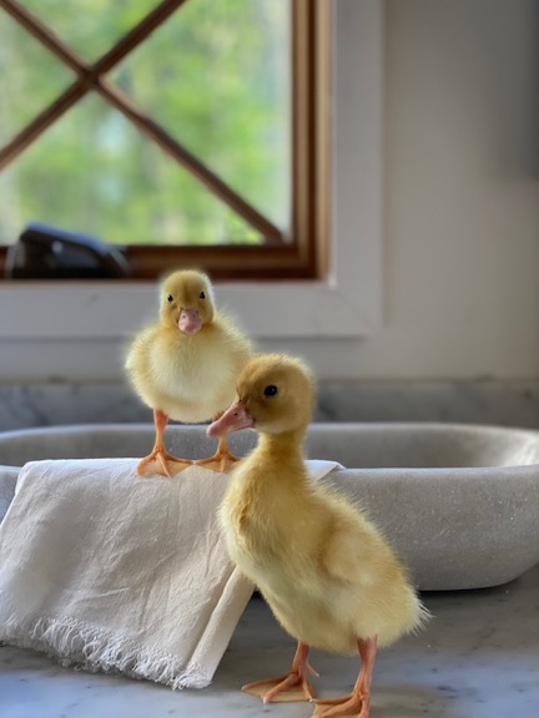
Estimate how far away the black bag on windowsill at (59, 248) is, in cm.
132.1
